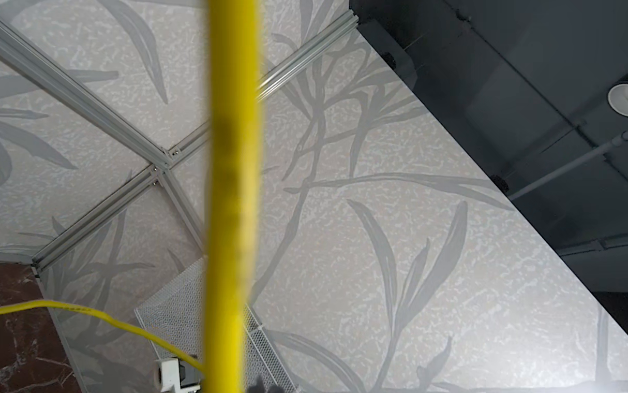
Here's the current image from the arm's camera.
In the depth comparison of the point at (465, 242) and the point at (221, 108), the closer one is the point at (221, 108).
Relative to the point at (214, 323), the point at (172, 40) is further back by 20.5 inches.
In this image, the depth of the point at (340, 88) is roughly 33.7 inches.
The picture puts the point at (73, 48) at a depth of 18.8 inches.
In this image, the depth of the point at (51, 314) is roughly 28.4 inches.
